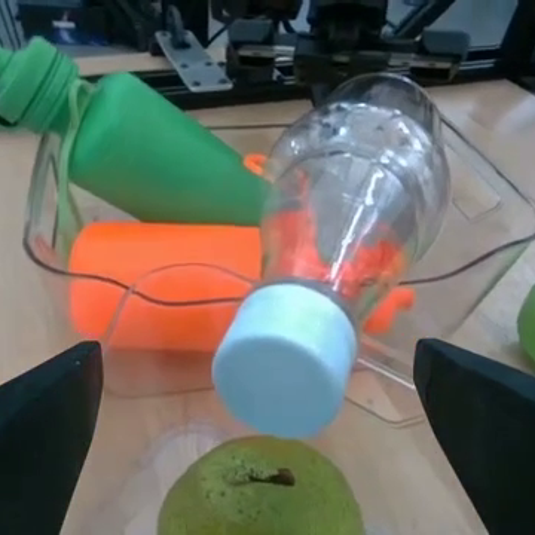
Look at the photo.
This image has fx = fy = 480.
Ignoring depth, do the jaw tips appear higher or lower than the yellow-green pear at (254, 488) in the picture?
higher

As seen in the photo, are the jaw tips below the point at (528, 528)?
no

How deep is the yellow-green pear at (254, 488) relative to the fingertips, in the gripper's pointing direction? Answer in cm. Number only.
2.2

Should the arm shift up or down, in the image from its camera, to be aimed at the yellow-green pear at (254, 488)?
down

